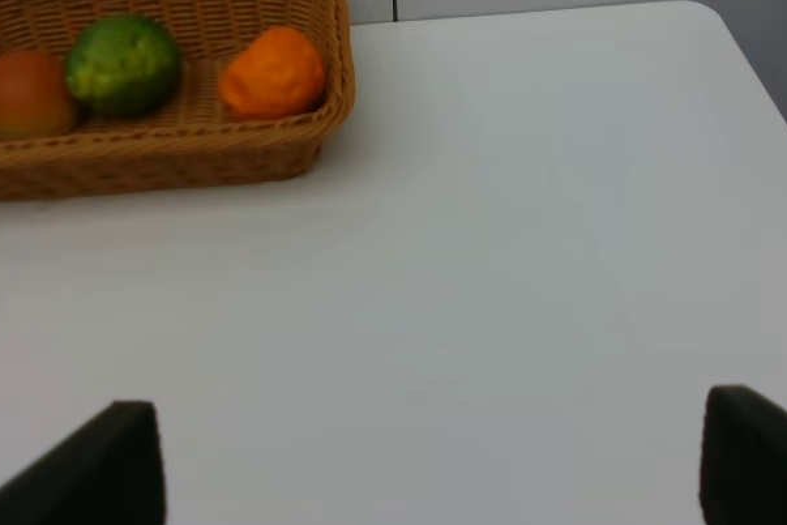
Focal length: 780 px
<question>Relative to the TCP, is the tan basket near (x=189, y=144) off to the right? Write 1 for yes and 0 for no.</question>
<answer>0</answer>
<question>Is the orange near (x=273, y=81) located at the right of the gripper, in this picture? Write 1 for yes and 0 for no.</question>
<answer>0</answer>
<question>What's the approach-axis offset to the orange near (x=273, y=81) from the fingertips?</question>
<answer>414 millimeters</answer>
